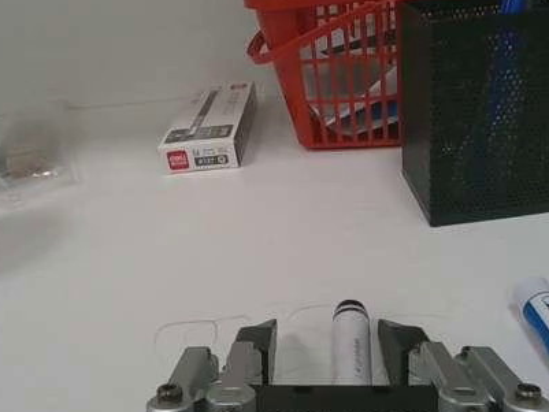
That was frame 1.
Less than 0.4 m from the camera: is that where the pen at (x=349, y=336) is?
yes
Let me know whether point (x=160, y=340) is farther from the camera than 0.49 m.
no
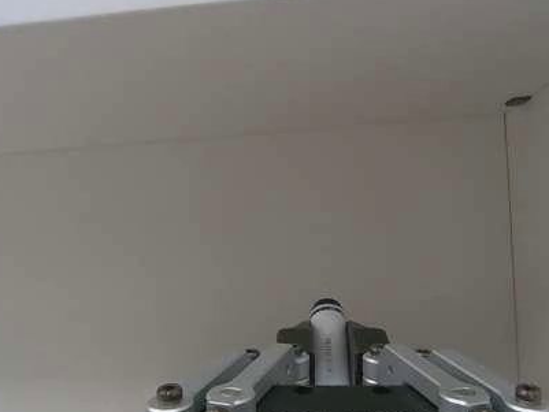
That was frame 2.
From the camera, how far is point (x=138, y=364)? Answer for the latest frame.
about 0.347 m
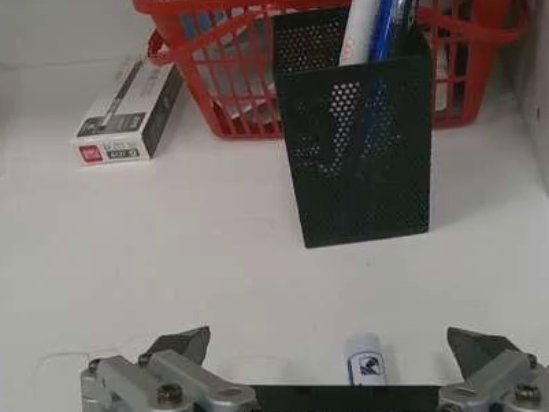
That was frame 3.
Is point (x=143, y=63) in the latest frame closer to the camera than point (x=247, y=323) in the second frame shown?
no
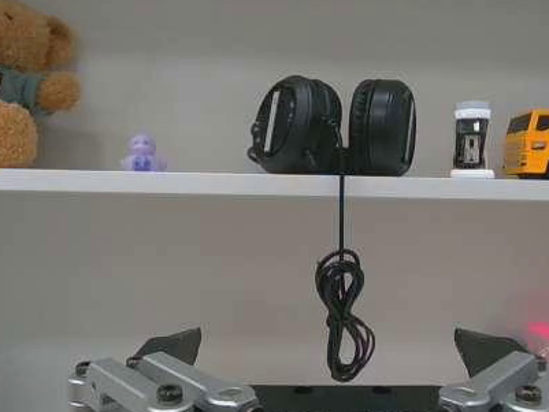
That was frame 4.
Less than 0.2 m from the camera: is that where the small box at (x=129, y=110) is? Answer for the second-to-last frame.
no
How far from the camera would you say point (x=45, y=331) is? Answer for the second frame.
about 0.357 m
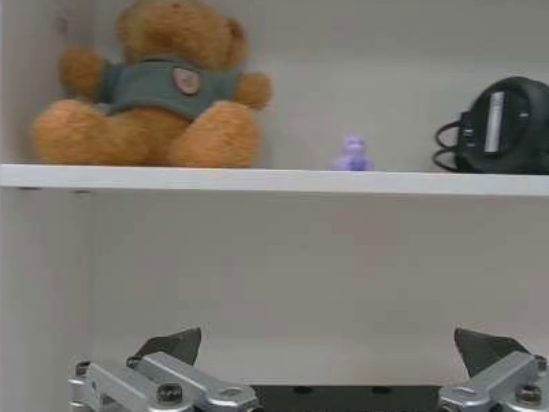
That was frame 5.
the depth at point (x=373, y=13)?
about 0.696 m
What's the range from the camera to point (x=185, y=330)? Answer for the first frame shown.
about 0.248 m
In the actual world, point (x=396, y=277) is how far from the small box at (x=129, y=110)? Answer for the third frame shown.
about 0.253 m
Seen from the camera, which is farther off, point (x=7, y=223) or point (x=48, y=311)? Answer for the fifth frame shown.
point (x=48, y=311)
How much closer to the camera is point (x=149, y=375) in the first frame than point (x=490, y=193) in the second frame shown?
0.079 m
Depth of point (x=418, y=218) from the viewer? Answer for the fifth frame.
about 0.695 m
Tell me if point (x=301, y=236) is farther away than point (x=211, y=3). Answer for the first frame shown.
no
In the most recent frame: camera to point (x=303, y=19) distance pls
about 0.695 m
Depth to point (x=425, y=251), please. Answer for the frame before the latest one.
about 0.704 m
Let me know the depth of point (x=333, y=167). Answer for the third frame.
about 0.272 m
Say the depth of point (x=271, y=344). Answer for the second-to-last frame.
about 0.703 m
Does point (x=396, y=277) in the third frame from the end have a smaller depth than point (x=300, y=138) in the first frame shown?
yes
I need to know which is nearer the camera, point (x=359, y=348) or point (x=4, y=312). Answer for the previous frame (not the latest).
point (x=359, y=348)
